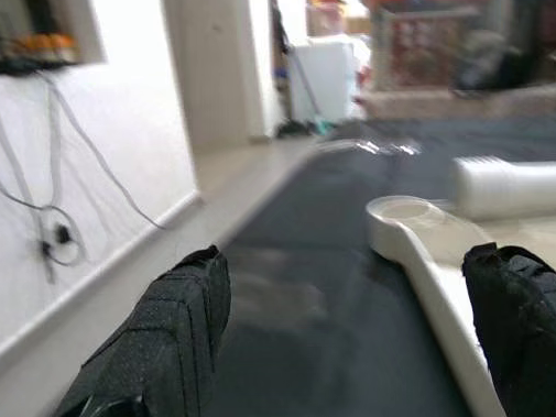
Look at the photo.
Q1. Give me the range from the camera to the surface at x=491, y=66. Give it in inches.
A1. around 41.7 inches

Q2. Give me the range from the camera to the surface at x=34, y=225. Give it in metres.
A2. around 1.437 metres

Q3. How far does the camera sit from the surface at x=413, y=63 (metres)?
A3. around 1.140 metres

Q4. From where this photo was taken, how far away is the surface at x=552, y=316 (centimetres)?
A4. around 6.9 centimetres

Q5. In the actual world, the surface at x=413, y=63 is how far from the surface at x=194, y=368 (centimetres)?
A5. around 119.2 centimetres

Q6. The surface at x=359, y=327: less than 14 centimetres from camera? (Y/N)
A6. N

